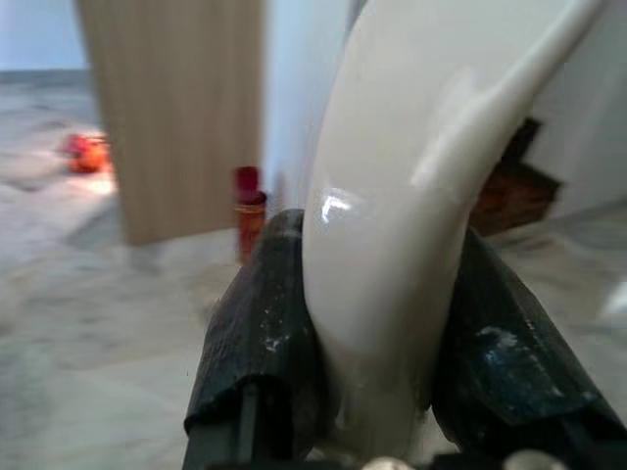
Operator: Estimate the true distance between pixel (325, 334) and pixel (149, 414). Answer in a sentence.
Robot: A straight line from pixel (325, 334) to pixel (149, 414) would be 38.2 inches long.
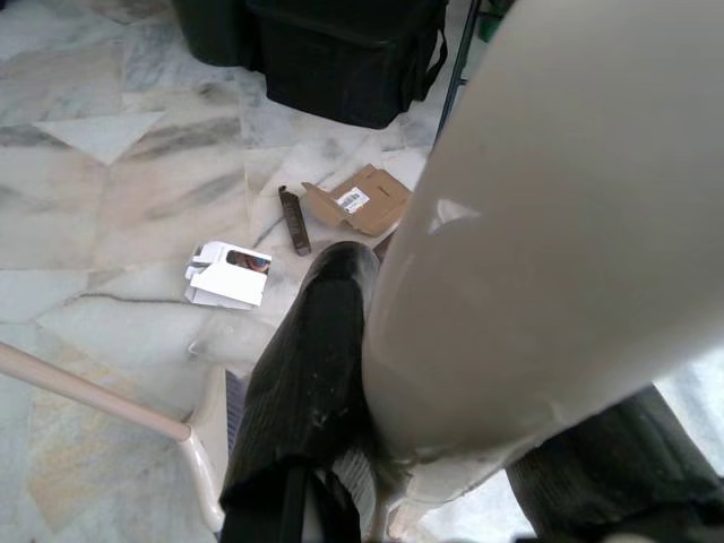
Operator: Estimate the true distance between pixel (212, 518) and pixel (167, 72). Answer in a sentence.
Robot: A straight line from pixel (212, 518) to pixel (167, 72) would be 44.0 inches long.
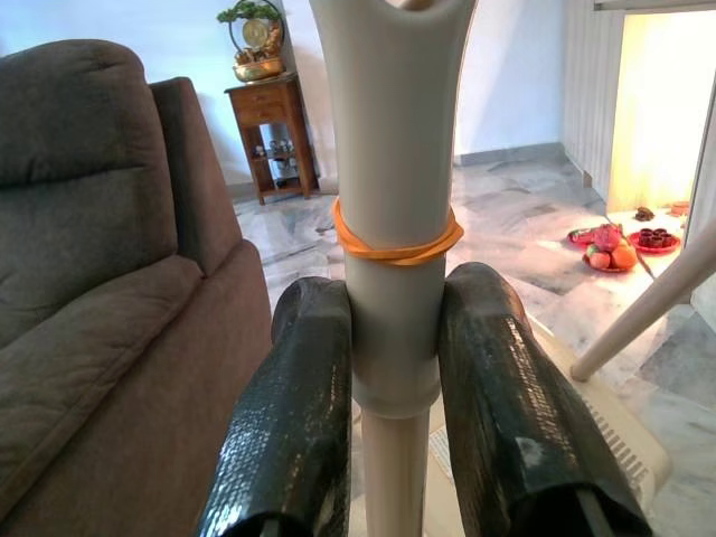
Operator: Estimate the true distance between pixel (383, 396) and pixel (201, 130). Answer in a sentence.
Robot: A straight line from pixel (383, 396) to pixel (201, 130) would be 37.9 inches long.
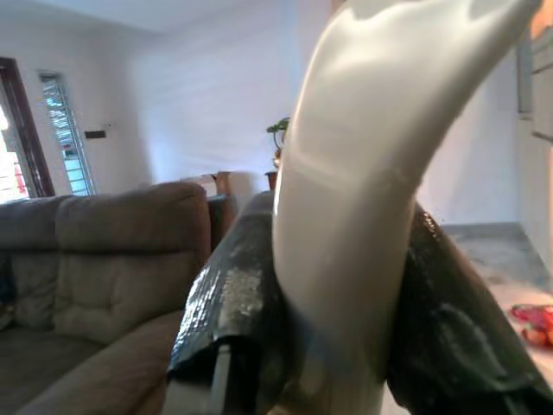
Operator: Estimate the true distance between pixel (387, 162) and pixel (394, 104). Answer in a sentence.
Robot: A straight line from pixel (387, 162) to pixel (394, 104) would be 0.5 inches long.
